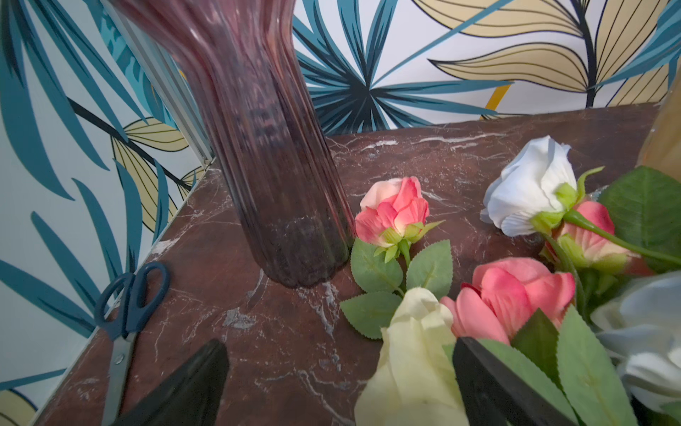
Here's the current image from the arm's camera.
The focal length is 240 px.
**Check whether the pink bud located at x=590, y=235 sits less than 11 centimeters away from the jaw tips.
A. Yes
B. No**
B

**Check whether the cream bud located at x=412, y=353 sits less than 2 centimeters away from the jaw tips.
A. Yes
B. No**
B

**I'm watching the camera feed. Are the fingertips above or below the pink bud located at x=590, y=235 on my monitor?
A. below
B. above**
A

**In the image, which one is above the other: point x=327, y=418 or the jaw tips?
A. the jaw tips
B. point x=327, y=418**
A

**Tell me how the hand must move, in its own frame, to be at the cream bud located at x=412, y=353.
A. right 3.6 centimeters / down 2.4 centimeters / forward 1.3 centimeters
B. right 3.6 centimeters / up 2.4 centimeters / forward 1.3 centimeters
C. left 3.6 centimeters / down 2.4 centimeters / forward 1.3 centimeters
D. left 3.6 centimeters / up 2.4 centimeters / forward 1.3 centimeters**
A

